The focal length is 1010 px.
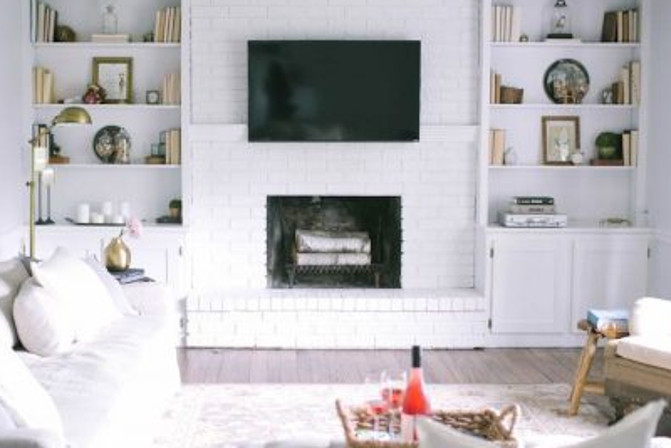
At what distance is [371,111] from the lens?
23.4 ft

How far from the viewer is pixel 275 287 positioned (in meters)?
7.37

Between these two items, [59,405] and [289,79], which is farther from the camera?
[289,79]

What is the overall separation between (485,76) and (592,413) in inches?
104

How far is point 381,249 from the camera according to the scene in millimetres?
7450

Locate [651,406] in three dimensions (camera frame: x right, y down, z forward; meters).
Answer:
(0.61, 0.36, 2.00)

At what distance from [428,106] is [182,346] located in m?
2.45

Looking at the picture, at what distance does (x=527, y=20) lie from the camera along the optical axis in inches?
290

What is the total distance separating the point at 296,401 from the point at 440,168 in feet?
7.93

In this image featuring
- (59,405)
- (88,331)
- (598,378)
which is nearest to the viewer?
(59,405)

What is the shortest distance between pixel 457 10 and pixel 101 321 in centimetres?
365

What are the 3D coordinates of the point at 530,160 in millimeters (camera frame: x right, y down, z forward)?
(1426, -467, 7455)

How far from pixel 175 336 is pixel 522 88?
3.10 m

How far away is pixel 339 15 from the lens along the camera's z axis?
719 cm

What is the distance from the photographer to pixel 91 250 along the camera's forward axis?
23.0 ft

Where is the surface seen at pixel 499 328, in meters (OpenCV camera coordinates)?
(1.14, 0.73, 7.13)

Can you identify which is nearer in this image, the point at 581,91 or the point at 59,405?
the point at 59,405

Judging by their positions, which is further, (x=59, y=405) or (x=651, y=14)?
(x=651, y=14)

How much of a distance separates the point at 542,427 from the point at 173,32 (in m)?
3.76

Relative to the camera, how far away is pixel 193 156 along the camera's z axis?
23.6ft

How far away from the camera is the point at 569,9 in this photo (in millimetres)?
7365

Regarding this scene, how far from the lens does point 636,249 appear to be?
23.4 feet

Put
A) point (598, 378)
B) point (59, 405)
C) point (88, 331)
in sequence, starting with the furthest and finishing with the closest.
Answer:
point (598, 378) > point (88, 331) > point (59, 405)
